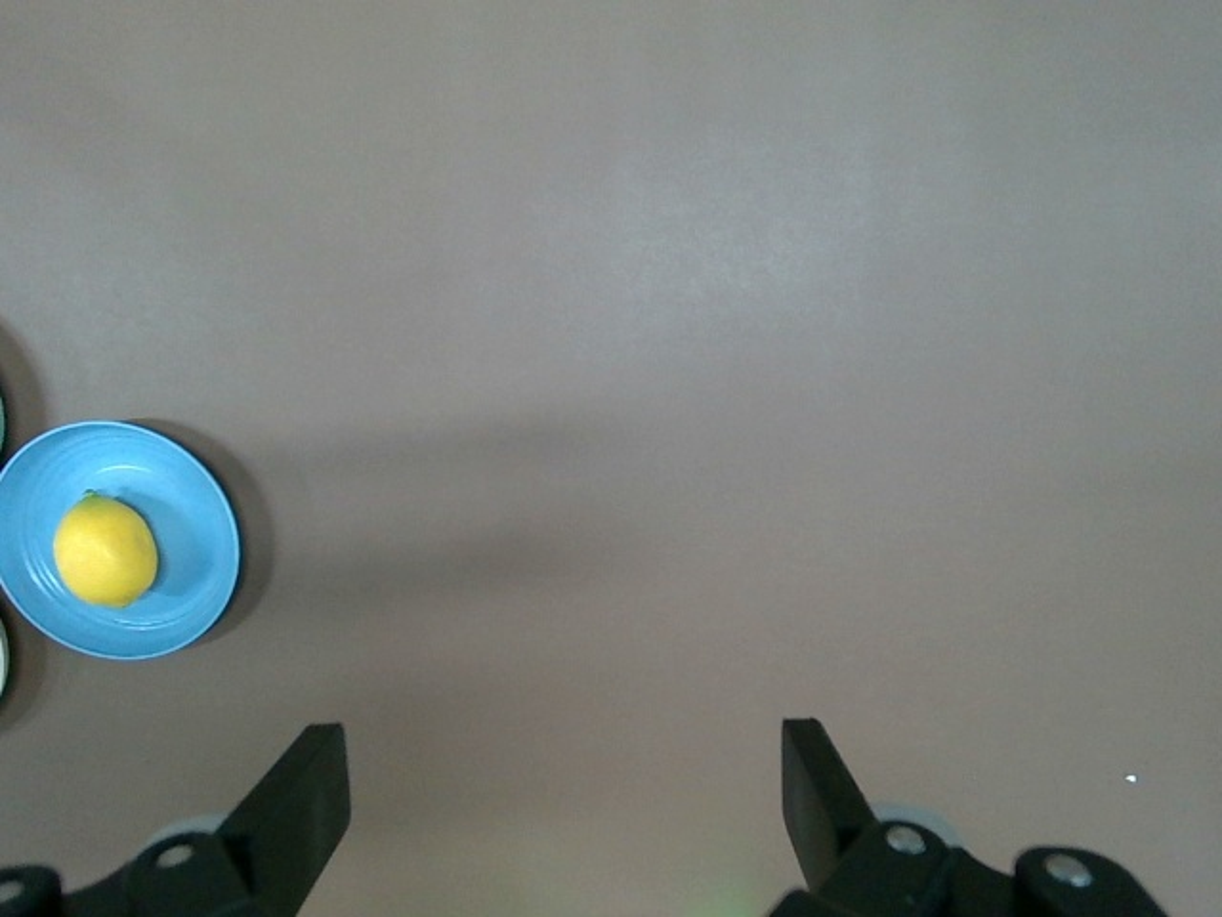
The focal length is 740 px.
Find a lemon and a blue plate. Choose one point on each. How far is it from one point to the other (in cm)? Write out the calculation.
Lemon: at (107, 551), depth ~ 55.0 cm
Blue plate: at (193, 514), depth ~ 59.5 cm
Gap in the image plane ~ 4.6 cm
Depth gap = 59.5 - 55.0 = 4.5 cm
Total distance = sqrt(gap in the image plane**2 + depth gap**2) = sqrt(4.6**2 + 4.5**2) = 6.4 cm
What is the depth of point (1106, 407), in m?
0.600
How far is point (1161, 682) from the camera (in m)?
0.645
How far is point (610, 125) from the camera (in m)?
0.558
